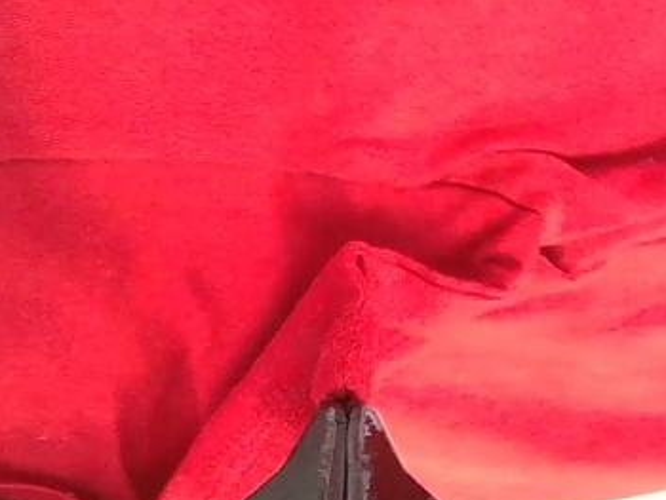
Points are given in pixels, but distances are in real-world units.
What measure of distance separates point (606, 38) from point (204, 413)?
140 mm

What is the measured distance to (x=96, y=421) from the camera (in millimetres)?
196

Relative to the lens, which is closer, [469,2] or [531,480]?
[469,2]

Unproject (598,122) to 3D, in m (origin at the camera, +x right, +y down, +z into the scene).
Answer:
(0.068, -0.032, 0.193)

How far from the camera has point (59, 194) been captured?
17.4 cm

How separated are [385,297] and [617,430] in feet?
0.355

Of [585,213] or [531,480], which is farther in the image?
[531,480]

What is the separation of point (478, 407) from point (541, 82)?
0.095 meters

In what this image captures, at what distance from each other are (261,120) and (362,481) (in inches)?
3.77

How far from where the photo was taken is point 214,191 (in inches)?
6.98

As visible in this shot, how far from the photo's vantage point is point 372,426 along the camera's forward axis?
13.1cm

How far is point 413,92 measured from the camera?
176 millimetres

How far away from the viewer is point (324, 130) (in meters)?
0.175

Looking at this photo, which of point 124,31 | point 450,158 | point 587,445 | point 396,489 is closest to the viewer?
point 396,489

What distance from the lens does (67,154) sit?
170mm

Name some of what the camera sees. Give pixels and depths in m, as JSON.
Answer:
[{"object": "red cloth", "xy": [293, 105], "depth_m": 0.172}]

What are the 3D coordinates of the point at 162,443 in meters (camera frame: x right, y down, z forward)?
(-0.047, 0.054, 0.203)

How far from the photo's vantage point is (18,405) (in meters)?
0.190
